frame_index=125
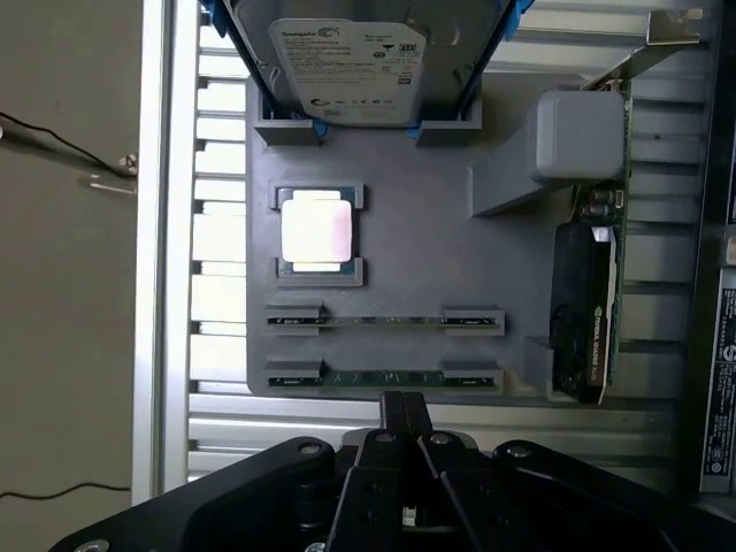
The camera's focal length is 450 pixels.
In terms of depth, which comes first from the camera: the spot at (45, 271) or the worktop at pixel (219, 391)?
The worktop at pixel (219, 391)

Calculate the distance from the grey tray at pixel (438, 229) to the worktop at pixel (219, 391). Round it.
18 centimeters

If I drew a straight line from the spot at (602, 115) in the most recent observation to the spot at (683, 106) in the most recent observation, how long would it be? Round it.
21 centimeters

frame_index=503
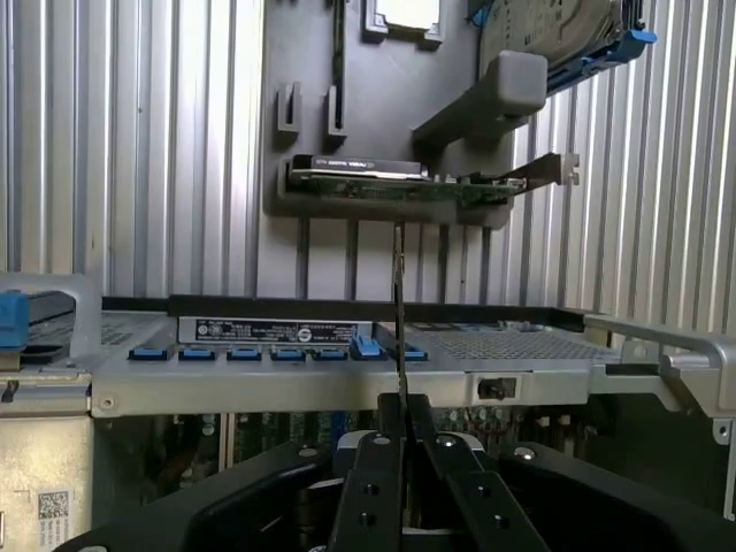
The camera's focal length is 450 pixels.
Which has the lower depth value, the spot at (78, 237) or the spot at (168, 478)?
The spot at (168, 478)

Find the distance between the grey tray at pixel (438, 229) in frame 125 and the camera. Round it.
29 centimeters

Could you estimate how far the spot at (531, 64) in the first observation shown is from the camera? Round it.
30 centimeters

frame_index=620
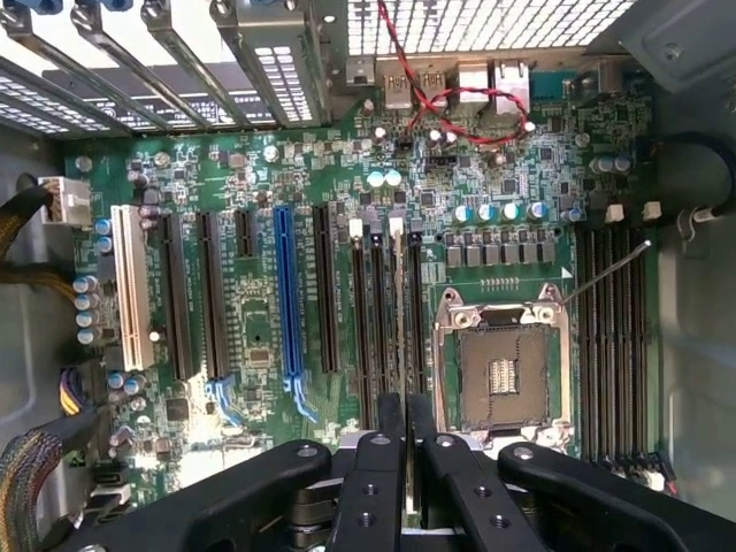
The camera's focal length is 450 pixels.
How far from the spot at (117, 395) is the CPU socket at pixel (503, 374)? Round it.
21 centimeters

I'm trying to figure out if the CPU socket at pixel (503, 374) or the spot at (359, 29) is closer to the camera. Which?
The spot at (359, 29)

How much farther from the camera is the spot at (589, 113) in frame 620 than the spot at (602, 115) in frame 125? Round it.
10 centimeters

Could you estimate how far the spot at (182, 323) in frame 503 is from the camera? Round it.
33 centimeters

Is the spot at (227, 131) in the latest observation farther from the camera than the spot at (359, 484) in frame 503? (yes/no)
Yes

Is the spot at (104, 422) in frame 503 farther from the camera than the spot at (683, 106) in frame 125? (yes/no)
No

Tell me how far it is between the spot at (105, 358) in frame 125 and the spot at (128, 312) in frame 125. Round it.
14 centimeters

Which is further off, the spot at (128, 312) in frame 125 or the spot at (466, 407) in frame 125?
The spot at (128, 312) in frame 125

